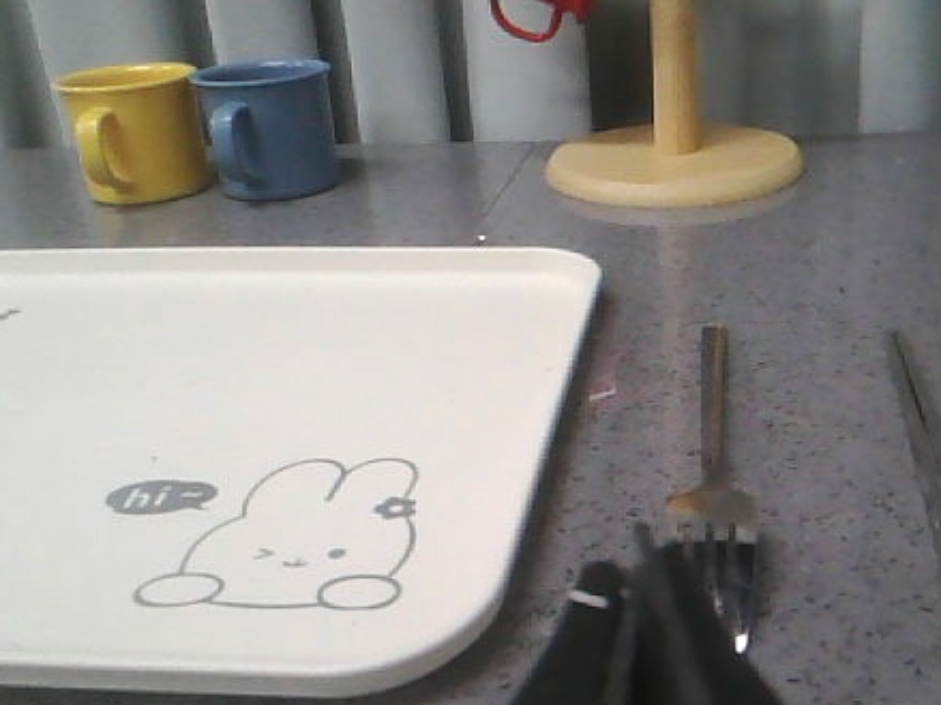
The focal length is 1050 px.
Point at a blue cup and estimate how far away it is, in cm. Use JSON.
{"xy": [266, 110], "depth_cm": 57.7}
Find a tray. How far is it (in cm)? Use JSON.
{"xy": [243, 470], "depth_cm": 32.2}
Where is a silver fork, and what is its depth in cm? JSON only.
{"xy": [714, 517], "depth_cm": 26.3}
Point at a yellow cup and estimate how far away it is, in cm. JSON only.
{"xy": [138, 125], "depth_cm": 58.3}
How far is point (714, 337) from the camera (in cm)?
39.6
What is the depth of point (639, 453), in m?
0.323
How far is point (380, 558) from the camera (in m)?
0.278
